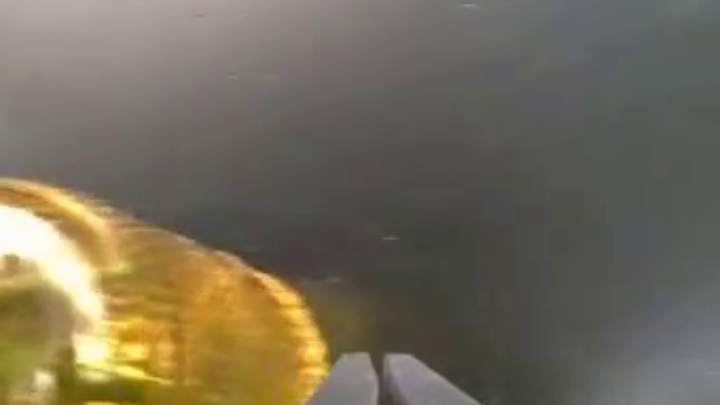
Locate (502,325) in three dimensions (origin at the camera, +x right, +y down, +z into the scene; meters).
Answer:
(0.036, 0.032, 0.176)

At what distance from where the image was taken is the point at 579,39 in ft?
0.619

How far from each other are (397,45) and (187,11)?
0.073 meters

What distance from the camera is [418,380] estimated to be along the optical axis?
91 mm

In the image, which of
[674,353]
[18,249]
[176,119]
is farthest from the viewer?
[176,119]

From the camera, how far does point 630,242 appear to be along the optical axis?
0.565 ft

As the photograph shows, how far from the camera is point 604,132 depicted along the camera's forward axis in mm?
181

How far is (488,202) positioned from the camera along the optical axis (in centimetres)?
18.5

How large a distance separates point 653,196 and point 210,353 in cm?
11.4

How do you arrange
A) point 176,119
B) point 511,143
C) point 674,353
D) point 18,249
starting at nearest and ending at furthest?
point 18,249 → point 674,353 → point 511,143 → point 176,119

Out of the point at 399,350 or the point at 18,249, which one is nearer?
the point at 18,249

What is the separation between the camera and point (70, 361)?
110 millimetres

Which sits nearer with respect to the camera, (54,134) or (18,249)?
(18,249)

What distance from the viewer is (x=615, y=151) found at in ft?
0.587

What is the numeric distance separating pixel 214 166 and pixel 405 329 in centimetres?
7.8

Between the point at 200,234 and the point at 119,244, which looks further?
the point at 200,234

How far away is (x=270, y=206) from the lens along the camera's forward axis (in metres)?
0.202

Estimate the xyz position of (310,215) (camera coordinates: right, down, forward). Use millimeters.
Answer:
(-15, 4, 198)

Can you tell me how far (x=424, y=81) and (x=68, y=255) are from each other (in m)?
0.115

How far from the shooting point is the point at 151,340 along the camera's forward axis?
12.0 centimetres

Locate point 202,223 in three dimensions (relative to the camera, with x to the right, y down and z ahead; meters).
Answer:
(-0.048, 0.007, 0.207)

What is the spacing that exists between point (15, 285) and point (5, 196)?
0.061 ft

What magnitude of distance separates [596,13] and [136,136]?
141mm
